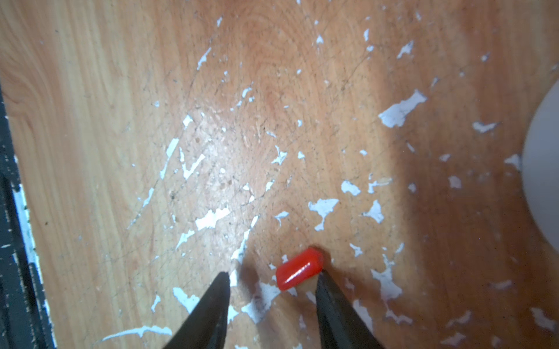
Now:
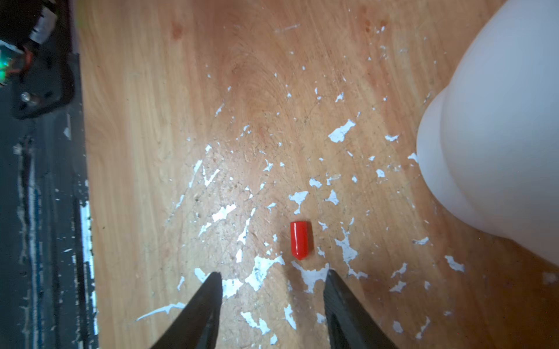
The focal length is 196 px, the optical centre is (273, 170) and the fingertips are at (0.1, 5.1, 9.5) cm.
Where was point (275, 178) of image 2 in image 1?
[289, 175]
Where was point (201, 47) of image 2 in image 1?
out of view
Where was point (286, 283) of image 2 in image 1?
[297, 318]
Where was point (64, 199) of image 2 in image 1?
out of view
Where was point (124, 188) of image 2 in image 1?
[68, 171]
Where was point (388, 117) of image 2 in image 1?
[484, 92]
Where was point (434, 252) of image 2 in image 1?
[516, 301]
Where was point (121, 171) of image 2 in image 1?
[61, 146]
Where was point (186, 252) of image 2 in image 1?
[161, 265]
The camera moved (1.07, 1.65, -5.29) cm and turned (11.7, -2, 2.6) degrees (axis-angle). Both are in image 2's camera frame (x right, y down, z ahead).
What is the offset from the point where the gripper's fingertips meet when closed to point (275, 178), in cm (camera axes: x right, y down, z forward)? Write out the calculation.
Match in image 1: (289, 175)
Lens distortion: small
With the camera's turn undone = (289, 175) rotated by (-11.7, 2, -2.6) degrees = (298, 215)
Shift in y = 215 - 178 = 37 px
Pixels from centre = 215 - 170 = 45 px
Depth = (focal length · move down - pixels from centre · move ahead) / shift = (196 · 1.65 - 45 · (-5.29)) / 37 = (323.4 - (-238.05)) / 37 = 561.45 / 37 = 15.2 cm
Right of the camera = (x - centre x) · depth / focal length = (275 - 273) · 15.2 / 196 = 0.2 cm
Down from the camera = (y - centre y) · depth / focal length = (178 - 170) · 15.2 / 196 = 0.6 cm
From the fingertips = (right, down, depth) - fingertips = (0.2, 0.6, 15.2) - (0.1, 5.1, 9.5) = (0.1, -4.5, 5.7) cm
Would closing now pinch that exact spot? no
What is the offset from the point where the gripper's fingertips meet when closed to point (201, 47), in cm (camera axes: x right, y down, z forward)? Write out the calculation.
Match in image 1: out of view, so can't triangulate
Estimated depth ≈ 17.9 cm
Right of the camera ≈ -6.5 cm
Down from the camera ≈ -10.4 cm
From the fingertips = (right, down, depth) - fingertips = (-6.5, -10.4, 17.9) - (0.1, 5.1, 9.5) = (-6.6, -15.5, 8.4) cm
Would closing now pinch that exact spot? no
